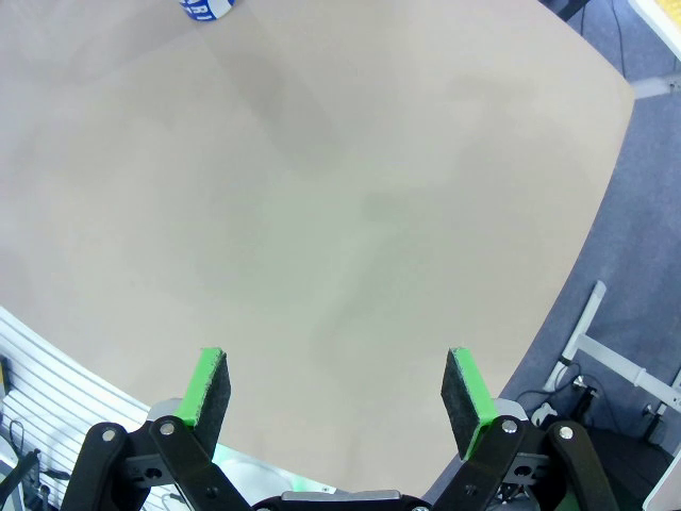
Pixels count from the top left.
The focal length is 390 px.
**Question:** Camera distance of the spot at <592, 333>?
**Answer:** 1362mm or so.

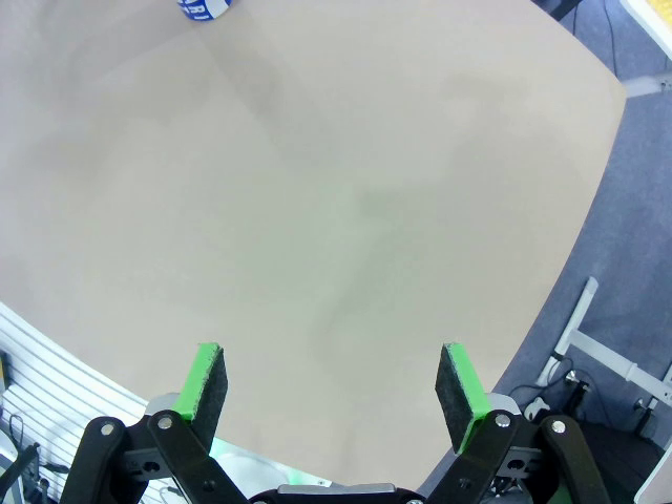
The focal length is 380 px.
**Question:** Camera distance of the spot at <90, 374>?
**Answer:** 483mm or so.

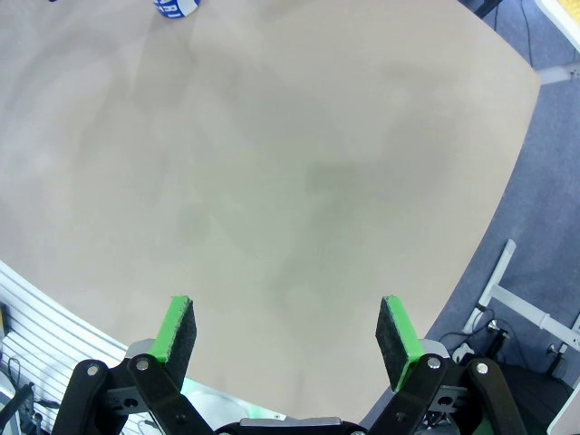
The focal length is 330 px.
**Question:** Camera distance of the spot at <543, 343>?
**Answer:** 1450mm or so.

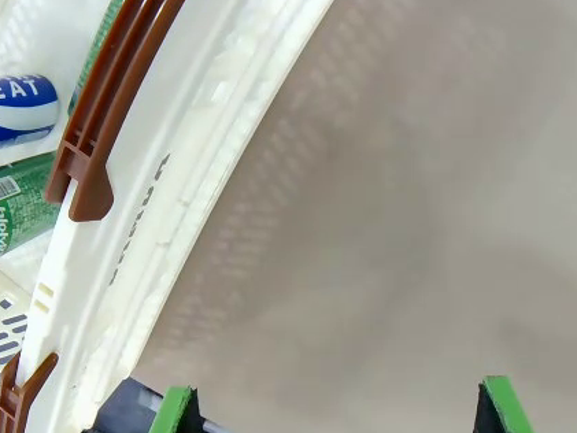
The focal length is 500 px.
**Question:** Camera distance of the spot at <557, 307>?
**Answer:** 317mm or so.

